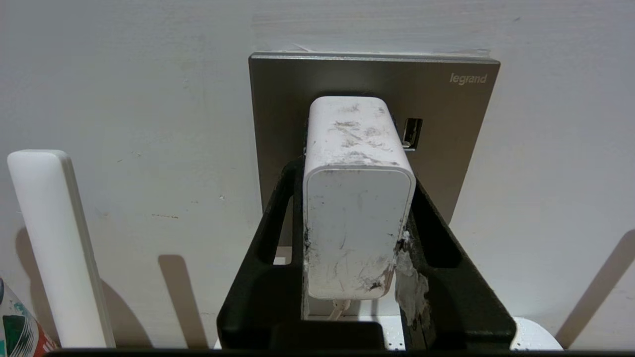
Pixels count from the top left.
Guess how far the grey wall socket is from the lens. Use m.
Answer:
0.12 m.
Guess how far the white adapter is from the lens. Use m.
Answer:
0.09 m.
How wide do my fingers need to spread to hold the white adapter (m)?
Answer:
0.03 m.
